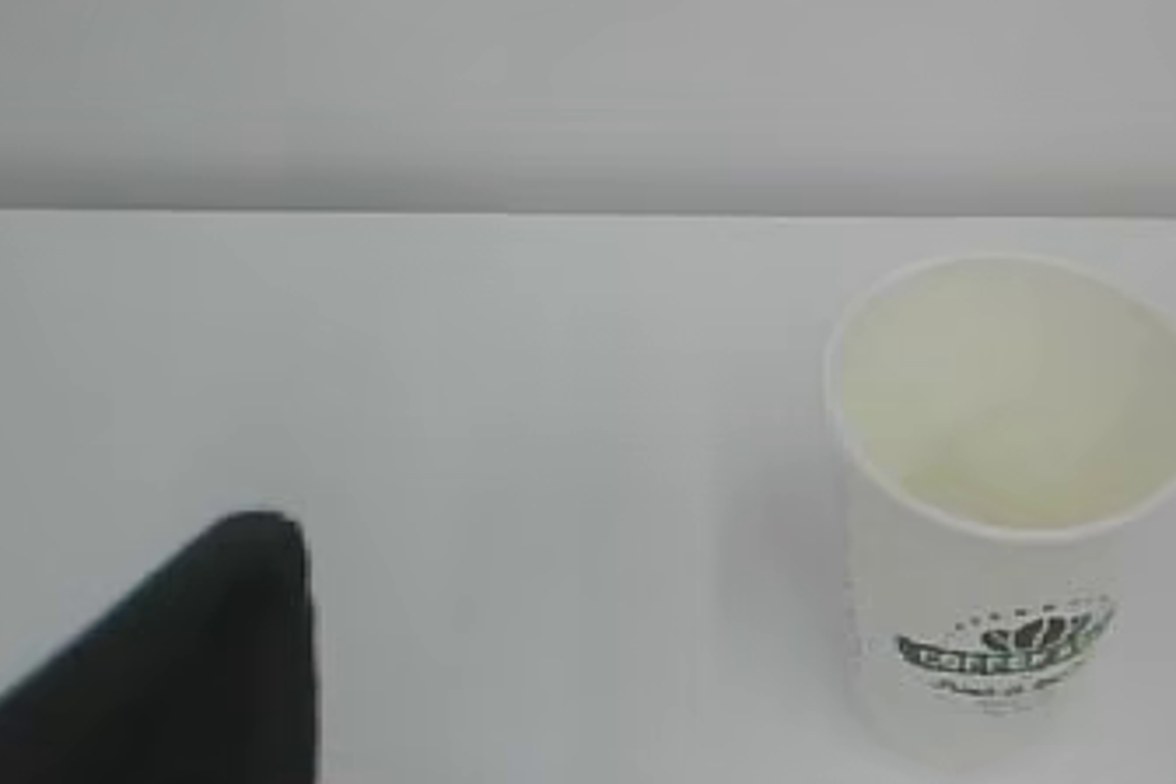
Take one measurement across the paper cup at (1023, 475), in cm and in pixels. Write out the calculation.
Physical size ≈ 12.0 cm
Edges: (1002, 258), (1048, 728)
Apparent size = √((1048 - 1002)² + (728 - 258)²) = 472 px
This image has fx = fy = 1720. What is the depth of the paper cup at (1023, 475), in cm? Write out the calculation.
Distance from the camera = focal length · physical size / apparent size = 1720 · 12.0 / 472 = 43.7 cm
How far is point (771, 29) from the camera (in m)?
0.601
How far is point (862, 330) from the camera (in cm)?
41.5
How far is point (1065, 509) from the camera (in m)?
0.456
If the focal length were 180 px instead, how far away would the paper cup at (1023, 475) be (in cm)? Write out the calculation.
Distance from the camera = focal length · physical size / apparent size = 180 · 12.0 / 472 = 4.6 cm
